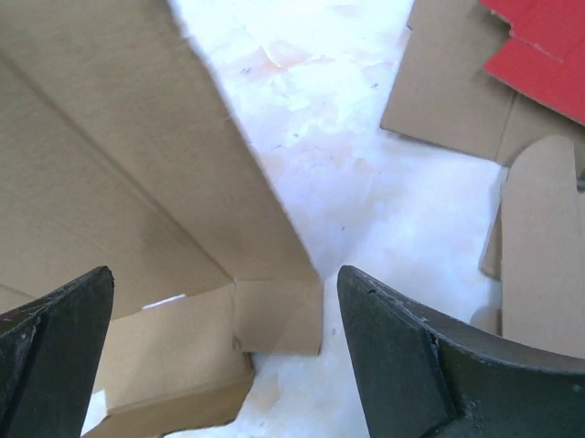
**What's the horizontal offset of the cardboard at pixel (x=562, y=274) from the tool tip in this view?
a. left by 14.1 cm
b. right by 14.1 cm**
b.

**How far apart are the fingertips and the box at pixel (x=51, y=161)?
a. 1.3 cm
b. 7.1 cm
c. 2.3 cm
d. 4.1 cm**
b.

**Along the tool's pointing axis, how far past the tip is the cardboard at pixel (x=562, y=274)?**
0.8 cm.

